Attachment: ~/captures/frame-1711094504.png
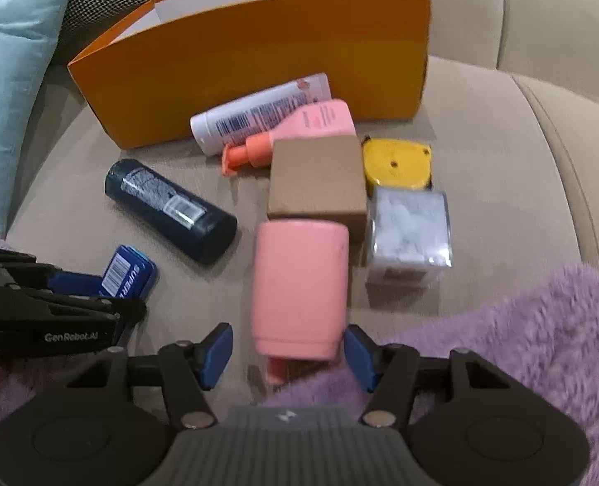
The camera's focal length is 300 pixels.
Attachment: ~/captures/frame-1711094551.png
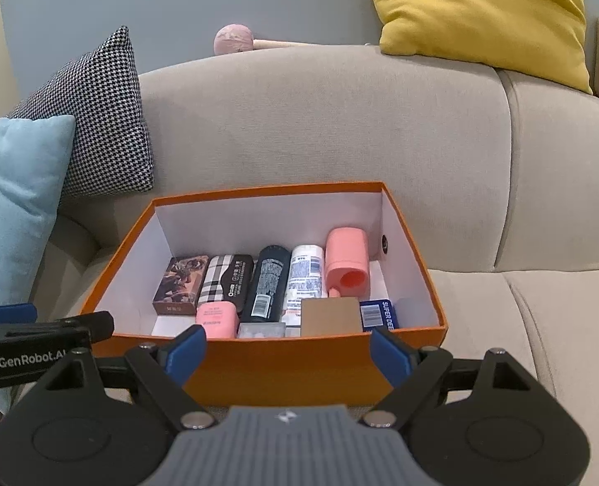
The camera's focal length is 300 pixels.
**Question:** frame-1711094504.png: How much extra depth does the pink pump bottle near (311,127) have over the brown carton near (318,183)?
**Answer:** 3.2 centimeters.

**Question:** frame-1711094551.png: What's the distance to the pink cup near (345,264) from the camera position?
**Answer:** 32.8 centimeters.

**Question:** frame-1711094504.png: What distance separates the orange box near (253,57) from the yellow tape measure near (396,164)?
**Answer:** 12.3 centimeters.

